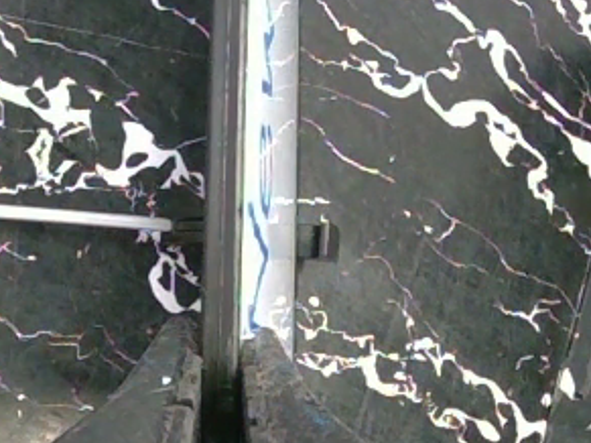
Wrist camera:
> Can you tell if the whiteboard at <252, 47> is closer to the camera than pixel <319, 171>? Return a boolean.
true
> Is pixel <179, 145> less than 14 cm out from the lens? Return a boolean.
false
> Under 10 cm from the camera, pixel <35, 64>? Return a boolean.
false
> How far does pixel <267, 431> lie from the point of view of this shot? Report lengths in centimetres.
about 9.3 cm
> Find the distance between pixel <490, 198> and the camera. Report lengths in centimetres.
about 43.3 cm
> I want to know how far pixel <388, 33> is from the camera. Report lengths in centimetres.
about 41.2 cm
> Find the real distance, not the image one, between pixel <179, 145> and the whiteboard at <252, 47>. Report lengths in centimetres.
about 20.8 cm
